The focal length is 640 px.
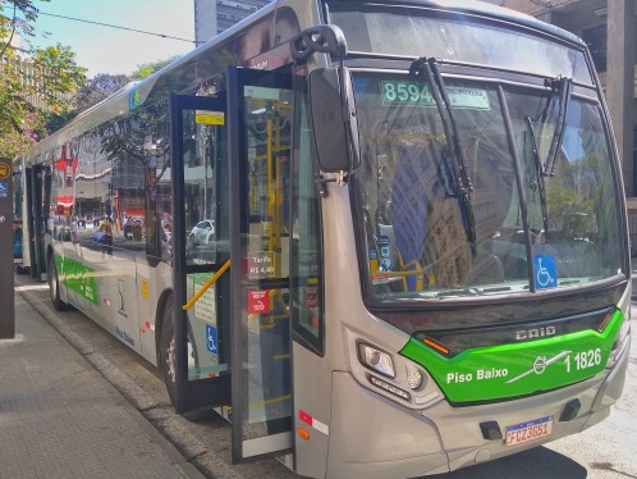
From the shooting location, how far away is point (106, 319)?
826cm

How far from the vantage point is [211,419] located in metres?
5.81

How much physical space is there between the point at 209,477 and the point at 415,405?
191cm

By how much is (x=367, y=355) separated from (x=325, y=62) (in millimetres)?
1612

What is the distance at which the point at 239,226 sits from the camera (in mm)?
3851

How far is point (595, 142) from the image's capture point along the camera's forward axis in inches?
177

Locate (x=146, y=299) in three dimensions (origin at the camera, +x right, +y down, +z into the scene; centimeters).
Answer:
(-172, 60, 647)

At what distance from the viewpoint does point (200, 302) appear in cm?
519

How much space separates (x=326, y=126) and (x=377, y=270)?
83 cm

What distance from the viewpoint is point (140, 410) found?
20.0 feet

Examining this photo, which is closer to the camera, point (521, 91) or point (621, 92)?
point (521, 91)

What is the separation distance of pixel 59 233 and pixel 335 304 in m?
8.58

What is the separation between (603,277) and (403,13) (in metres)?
2.19

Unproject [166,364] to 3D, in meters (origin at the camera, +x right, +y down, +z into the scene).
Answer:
(-1.40, 1.15, 5.97)

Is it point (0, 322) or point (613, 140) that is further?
point (0, 322)

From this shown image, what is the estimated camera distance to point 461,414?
353 cm

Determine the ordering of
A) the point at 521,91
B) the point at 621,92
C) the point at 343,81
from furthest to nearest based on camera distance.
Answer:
the point at 621,92 → the point at 521,91 → the point at 343,81

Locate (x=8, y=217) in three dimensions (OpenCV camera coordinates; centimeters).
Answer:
(-413, -30, 871)

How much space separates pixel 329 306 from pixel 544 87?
6.85ft

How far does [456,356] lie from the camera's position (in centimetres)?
352

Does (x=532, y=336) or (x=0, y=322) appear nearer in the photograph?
(x=532, y=336)

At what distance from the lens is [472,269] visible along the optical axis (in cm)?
372

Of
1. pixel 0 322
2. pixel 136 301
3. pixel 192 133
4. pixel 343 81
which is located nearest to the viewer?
pixel 343 81
